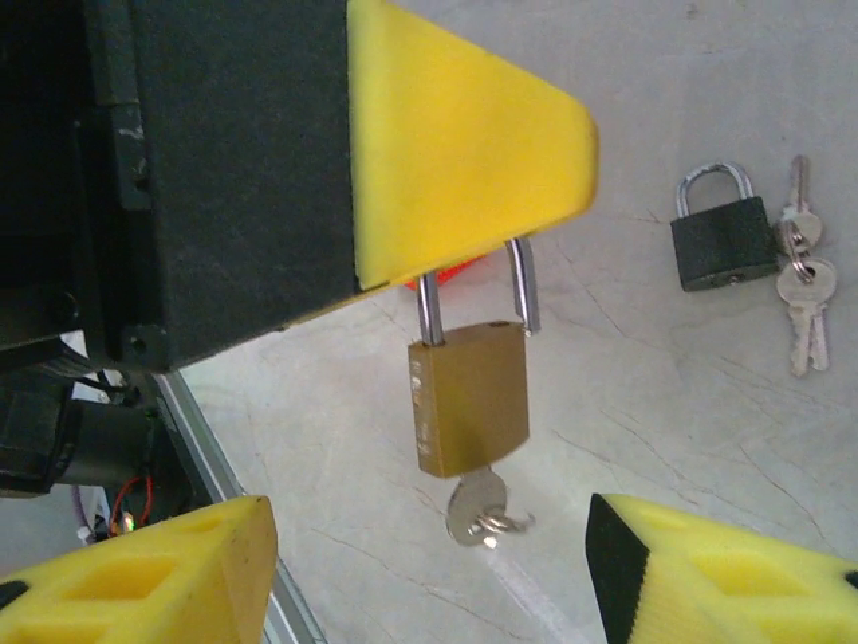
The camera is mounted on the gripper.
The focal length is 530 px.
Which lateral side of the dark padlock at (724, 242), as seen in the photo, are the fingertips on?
left

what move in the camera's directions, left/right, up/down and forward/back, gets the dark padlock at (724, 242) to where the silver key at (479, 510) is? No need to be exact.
left 99 millimeters, then down 65 millimeters, then back 90 millimeters

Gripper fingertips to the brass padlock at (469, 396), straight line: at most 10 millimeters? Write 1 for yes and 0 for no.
0

